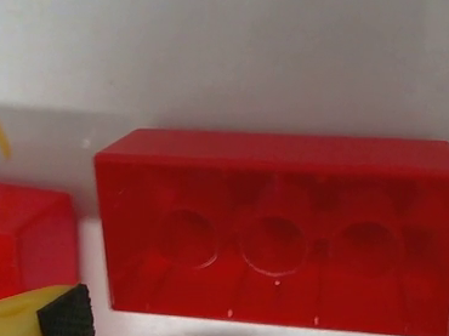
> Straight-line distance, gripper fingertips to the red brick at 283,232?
0.7 in in a straight line.
